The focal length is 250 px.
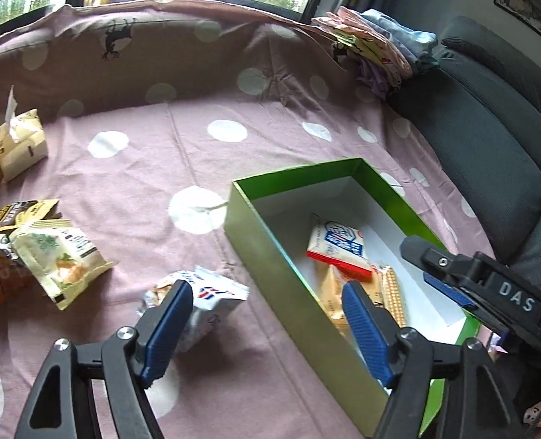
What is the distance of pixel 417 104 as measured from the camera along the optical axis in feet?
2.096

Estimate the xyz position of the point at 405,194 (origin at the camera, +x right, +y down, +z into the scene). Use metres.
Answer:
(0.284, -0.053, 0.460)

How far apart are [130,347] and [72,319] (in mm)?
161

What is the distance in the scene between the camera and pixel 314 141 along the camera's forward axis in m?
0.447

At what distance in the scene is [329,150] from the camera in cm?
44.3

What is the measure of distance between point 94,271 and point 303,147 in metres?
0.373

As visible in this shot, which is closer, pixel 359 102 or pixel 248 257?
pixel 248 257

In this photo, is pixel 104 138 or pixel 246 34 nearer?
pixel 104 138

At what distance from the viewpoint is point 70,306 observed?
0.159 m

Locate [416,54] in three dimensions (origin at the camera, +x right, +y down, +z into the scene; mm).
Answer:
(461, -521, 539)

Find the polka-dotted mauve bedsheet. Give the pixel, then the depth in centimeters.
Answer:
(174,151), 32.3 centimeters

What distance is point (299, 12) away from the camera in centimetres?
104.7

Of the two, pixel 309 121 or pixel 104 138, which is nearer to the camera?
pixel 104 138

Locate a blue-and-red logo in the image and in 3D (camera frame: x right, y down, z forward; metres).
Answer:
(205, 295), at (-0.047, 0.054, 0.167)

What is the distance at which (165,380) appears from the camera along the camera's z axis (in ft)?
0.496

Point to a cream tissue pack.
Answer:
(22, 147)

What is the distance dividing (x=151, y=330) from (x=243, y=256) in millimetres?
162

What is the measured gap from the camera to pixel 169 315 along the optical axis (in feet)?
0.291

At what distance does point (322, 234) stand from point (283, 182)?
0.232 feet

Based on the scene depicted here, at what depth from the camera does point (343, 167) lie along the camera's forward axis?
0.306 m
